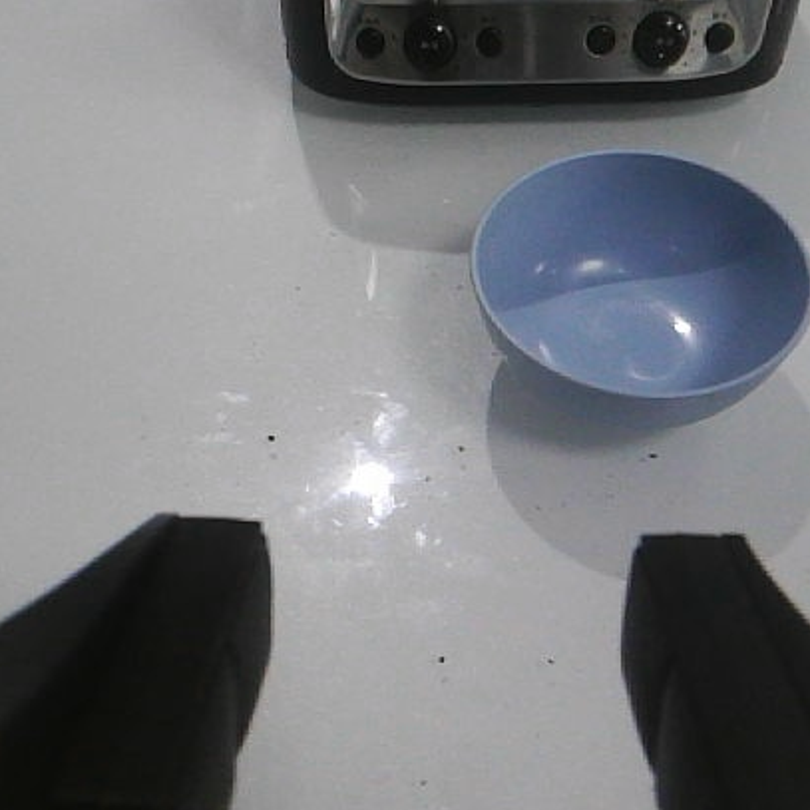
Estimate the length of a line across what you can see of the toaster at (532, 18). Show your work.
True span ≈ 25.6 cm
Opposite edges: (283, 18), (793, 18)
Span in the image = 793 - 283 = 510 px
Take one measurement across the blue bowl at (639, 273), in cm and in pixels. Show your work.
True span ≈ 13.4 cm
Opposite edges: (480, 227), (805, 328)
Span in the image = √((805 - 480)² + (328 - 227)²) = 340 px
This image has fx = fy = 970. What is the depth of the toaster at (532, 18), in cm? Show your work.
Distance from the camera = focal length × true span / span in the image = 970 × 25.6 / 510 = 48.7 cm
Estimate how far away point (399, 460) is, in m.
0.40
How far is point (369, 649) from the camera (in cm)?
34.7
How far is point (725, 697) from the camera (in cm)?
8.5
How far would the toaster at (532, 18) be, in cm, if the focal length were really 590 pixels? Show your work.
Distance from the camera = focal length × true span / span in the image = 590 × 25.6 / 510 = 29.6 cm
